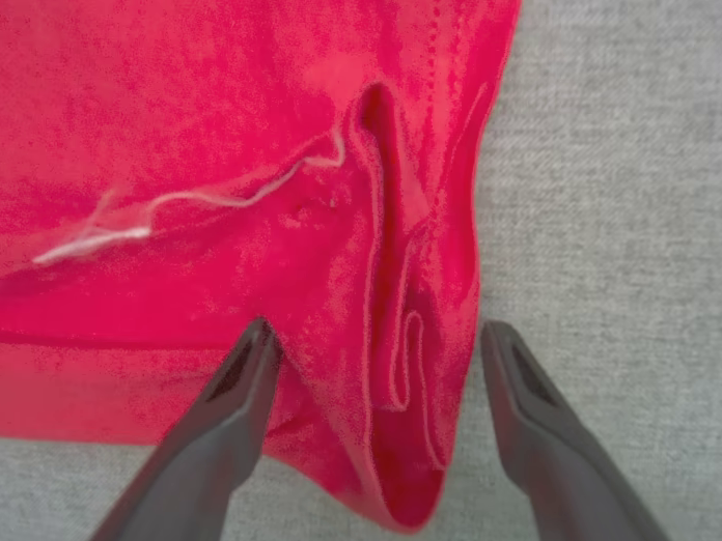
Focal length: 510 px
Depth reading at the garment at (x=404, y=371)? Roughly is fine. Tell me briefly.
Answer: Somewhere near 10 centimetres.
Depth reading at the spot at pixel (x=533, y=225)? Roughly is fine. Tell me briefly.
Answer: Somewhere near 11 centimetres.
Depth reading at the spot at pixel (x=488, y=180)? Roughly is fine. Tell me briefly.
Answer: Somewhere near 11 centimetres.
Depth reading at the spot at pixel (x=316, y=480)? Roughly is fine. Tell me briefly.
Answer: Somewhere near 12 centimetres.
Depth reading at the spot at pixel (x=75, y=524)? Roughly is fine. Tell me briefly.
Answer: Somewhere near 13 centimetres.
